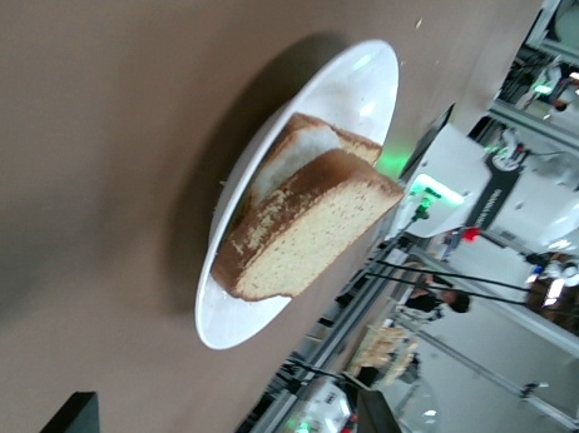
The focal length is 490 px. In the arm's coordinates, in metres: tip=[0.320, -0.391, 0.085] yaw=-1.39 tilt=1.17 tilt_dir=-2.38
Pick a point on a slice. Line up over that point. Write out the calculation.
Slice: pixel (287, 238)
Spot straight below the gripper: (56, 268)
Error right in the picture ≈ 0.088 m
Error up in the picture ≈ -0.040 m (as if seen from straight overhead; perspective puts the point's pixel above the landing spot)
Picture right, in the arm's axes = (cos(yaw), sin(yaw)) = (cos(-1.39), sin(-1.39)) = (0.180, -0.984)
Picture up, in the arm's axes = (-sin(yaw), cos(yaw)) = (0.984, 0.180)
Move = error right × picture right + error up × picture up = 0.088 × (0.180, -0.984) + (-0.040) × (0.984, 0.180) = (-0.024, -0.094) m
Goal = tip + move = (0.320, -0.391) + (-0.024, -0.094) = (0.296, -0.485) m
Length of the move = √((-0.024)² + (-0.094)²) = 0.097 m
Lined up already (within 0.02 m)? 0.097 ≥ 0.02, so no
